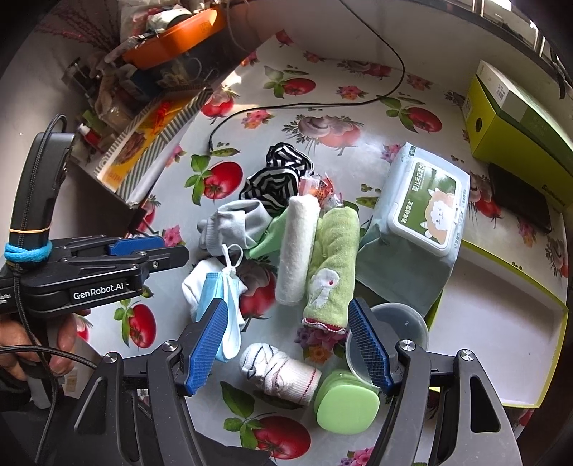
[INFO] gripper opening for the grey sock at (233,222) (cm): 5.1
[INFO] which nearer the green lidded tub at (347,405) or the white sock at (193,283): green lidded tub
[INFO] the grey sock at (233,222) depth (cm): 22.8
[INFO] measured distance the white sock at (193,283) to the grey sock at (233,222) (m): 0.081
